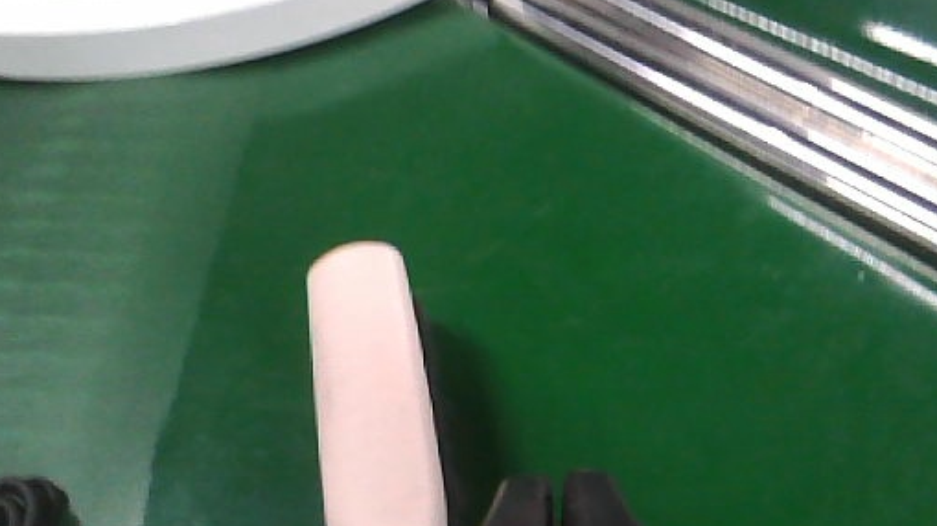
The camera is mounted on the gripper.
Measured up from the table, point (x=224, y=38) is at 0.021 m.
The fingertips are 0.191 m off the table.
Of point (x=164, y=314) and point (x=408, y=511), point (x=164, y=314) is lower.
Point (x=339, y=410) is 0.056 m above the table.
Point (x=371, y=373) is 0.057 m above the table.
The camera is 0.303 m above the table.
